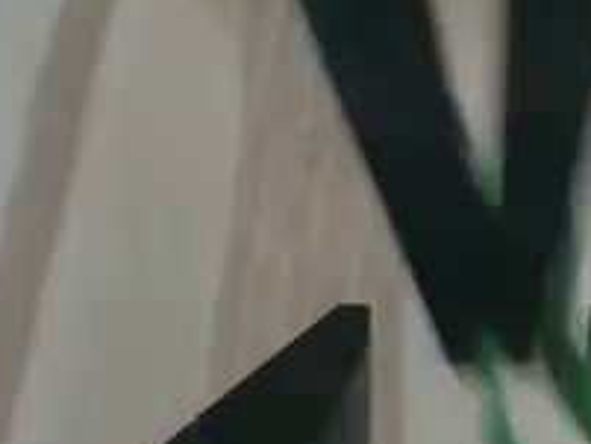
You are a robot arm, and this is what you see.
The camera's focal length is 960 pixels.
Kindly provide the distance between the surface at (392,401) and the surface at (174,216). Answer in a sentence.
The segment joining the surface at (392,401) and the surface at (174,216) has a length of 7.6 cm.
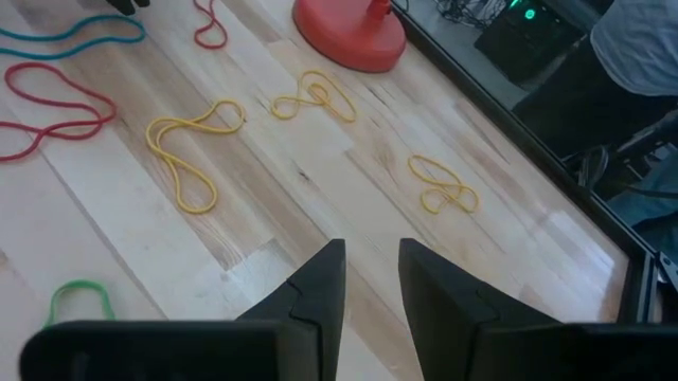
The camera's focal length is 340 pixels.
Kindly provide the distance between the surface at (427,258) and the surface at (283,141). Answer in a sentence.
The segment joining the surface at (427,258) and the surface at (283,141) has a length of 24.3 cm.
